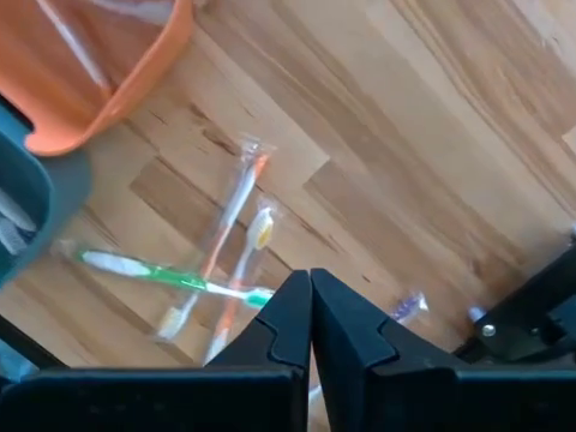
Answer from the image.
What is the depth value of the spot at pixel <193, 221>, in centimeters?
32.0 centimeters.

Would the spot at pixel <535, 250> be more than 65 centimeters from the camera in this shot? True or false?
False.

Is the separation between the spot at pixel <513, 318> and the camera under 60 centimeters? True or false?
True.

From this vantage point, how far off is the spot at pixel <166, 101>, in centimeters?
29.5 centimeters.

So how far away from us is the spot at pixel <540, 157> in this picture, in centimeters?
29.8 centimeters.

Which has the larger distance to the camera, the spot at pixel <397, 299> or the spot at pixel <53, 91>?
The spot at pixel <397, 299>.

need distance the spot at pixel <535, 250> to the spot at pixel <193, 221>
Use centimeters.
28.0 centimeters.

